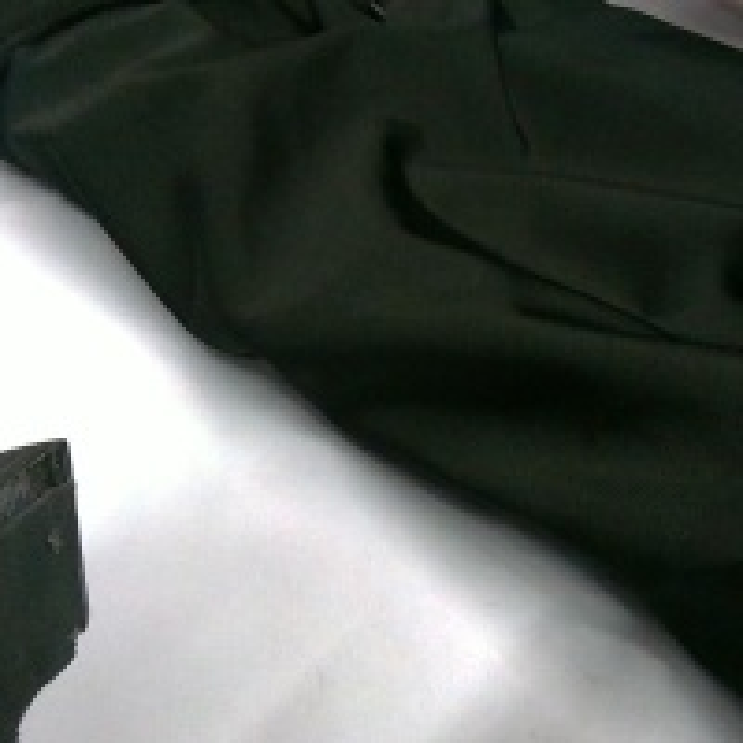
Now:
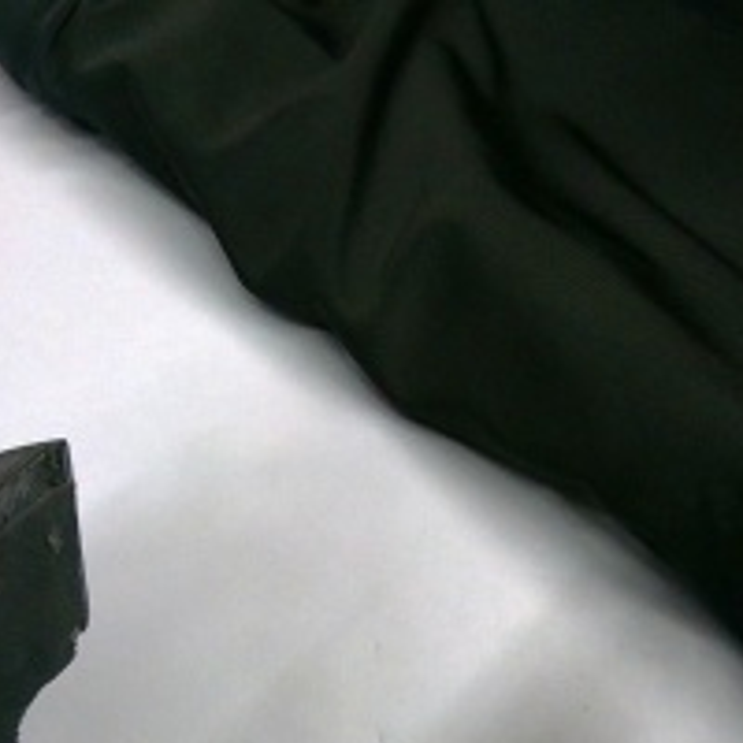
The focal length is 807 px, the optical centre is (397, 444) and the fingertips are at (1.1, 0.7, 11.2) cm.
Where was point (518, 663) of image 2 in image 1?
[481, 694]
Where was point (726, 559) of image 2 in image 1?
[684, 587]
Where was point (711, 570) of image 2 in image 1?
[670, 598]
